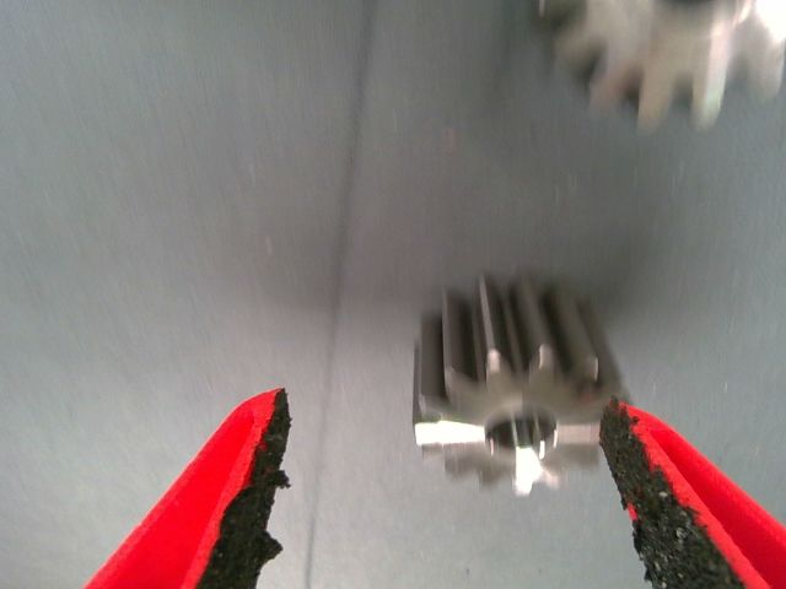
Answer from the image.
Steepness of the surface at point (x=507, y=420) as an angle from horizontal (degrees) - 11°
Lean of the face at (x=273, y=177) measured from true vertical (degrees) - 90°
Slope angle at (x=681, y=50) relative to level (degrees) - 30°
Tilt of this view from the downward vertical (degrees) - 37°
